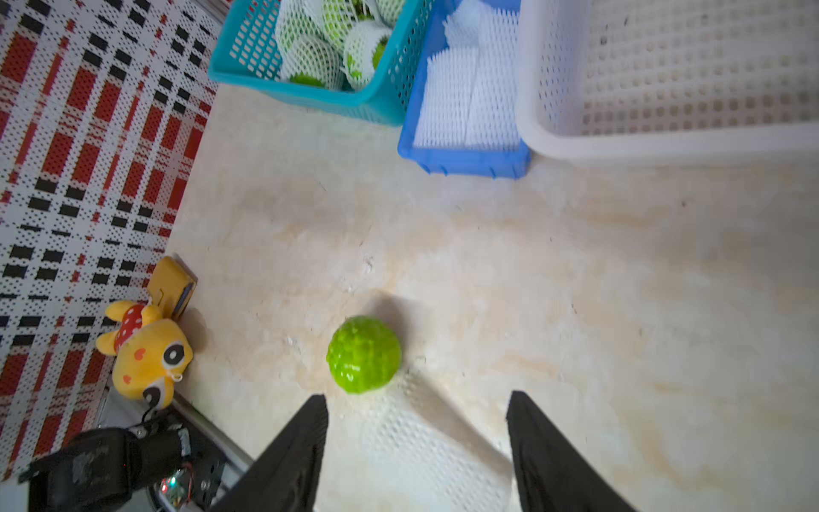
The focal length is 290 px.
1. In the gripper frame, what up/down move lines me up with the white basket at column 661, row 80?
10.2 cm up.
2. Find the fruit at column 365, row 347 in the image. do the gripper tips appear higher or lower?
Lower.
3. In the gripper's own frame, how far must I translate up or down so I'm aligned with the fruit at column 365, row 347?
11.5 cm down.
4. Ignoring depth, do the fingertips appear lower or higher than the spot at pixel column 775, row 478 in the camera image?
Higher.
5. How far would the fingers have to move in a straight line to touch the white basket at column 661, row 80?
About 34.6 cm.
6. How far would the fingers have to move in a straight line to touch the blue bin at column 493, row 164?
About 22.6 cm.
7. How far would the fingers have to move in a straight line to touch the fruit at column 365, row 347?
About 19.4 cm.
